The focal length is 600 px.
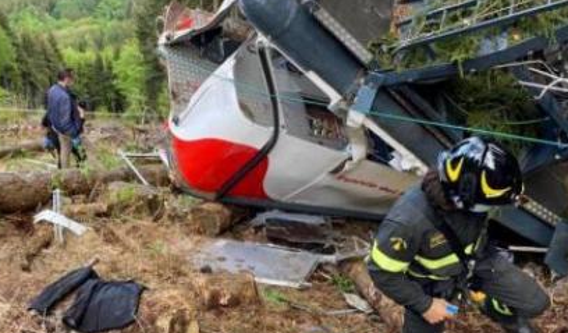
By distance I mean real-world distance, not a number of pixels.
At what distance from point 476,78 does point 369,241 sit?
1.85 m

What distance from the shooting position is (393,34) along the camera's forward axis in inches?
153

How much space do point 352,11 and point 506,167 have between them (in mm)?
1761

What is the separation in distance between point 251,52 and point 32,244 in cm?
233

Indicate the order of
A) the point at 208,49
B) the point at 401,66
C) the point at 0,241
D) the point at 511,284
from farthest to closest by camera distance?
the point at 208,49 → the point at 0,241 → the point at 401,66 → the point at 511,284

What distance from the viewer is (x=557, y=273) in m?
4.04

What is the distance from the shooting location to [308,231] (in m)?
5.12

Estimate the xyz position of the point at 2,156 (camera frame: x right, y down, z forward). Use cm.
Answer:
(-471, -16, 976)

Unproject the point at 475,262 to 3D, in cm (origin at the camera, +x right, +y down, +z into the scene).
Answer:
(88, 44, 289)

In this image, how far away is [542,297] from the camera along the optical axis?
9.49 feet

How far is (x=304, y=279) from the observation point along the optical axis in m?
4.41

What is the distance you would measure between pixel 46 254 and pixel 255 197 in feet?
5.64

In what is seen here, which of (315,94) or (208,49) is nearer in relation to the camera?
(315,94)

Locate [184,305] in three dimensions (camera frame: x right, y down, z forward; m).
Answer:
(-0.53, 0.74, 3.22)

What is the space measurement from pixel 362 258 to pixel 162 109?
16164mm

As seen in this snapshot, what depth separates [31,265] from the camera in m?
4.14

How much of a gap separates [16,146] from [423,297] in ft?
30.0

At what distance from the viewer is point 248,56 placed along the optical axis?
16.7ft

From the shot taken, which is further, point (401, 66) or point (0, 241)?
point (0, 241)

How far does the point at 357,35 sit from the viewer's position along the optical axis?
3.74 meters

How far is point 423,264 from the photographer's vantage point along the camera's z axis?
8.75 feet

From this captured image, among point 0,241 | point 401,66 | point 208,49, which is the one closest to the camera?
point 401,66
